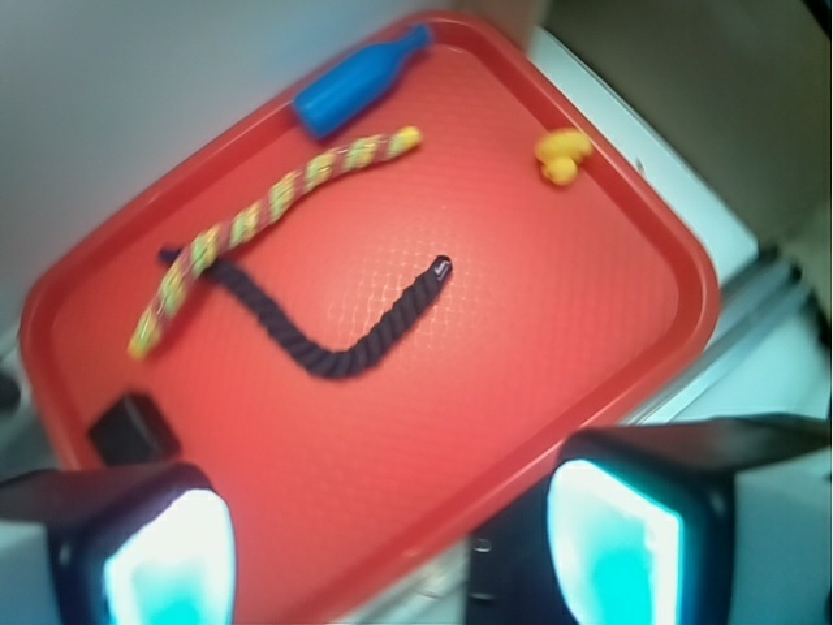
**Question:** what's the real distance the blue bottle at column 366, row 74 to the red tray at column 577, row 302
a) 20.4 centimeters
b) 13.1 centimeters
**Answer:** a

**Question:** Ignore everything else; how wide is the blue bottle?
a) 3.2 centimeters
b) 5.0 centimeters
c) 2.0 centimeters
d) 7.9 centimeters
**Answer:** a

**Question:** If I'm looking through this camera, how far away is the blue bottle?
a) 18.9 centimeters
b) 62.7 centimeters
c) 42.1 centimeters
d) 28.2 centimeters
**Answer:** d

